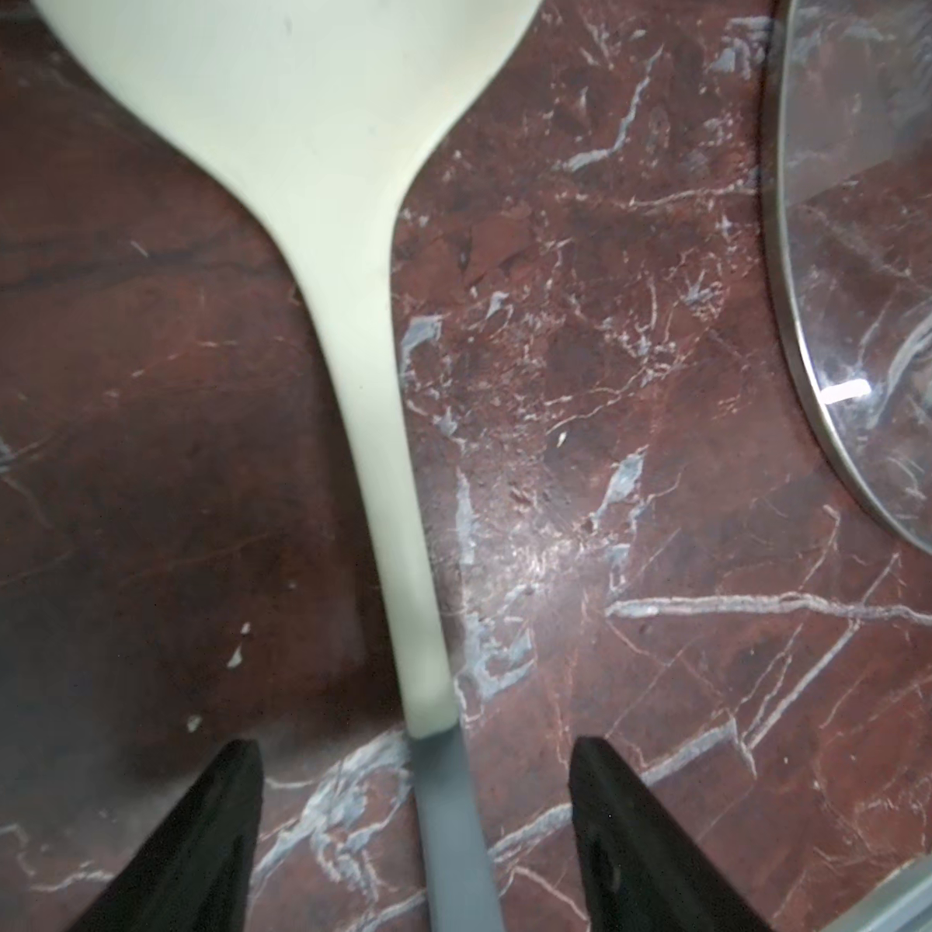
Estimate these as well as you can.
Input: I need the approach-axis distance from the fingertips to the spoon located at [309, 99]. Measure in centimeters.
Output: 4.7cm
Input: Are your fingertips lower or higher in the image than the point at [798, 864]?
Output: Higher
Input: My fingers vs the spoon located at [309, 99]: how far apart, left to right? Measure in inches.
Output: Left: 0.7in
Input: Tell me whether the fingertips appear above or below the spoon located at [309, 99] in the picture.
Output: Below
